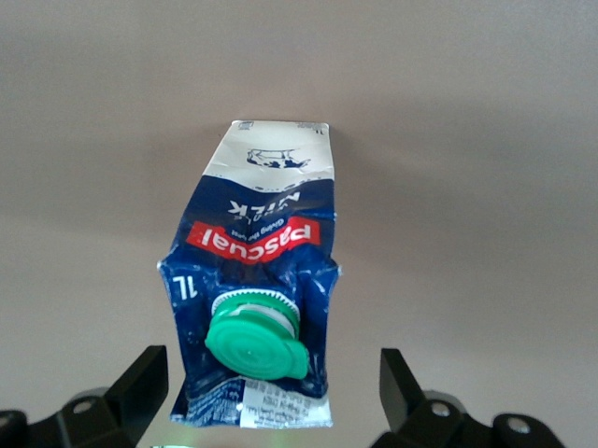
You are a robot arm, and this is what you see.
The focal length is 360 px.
Input: I'm curious how wide the green cap is. Use meters. A rough figure will do.
Output: 0.03 metres.
Input: what depth is the green cap at
(A) 0.11 metres
(B) 0.24 metres
(C) 0.05 metres
Output: A
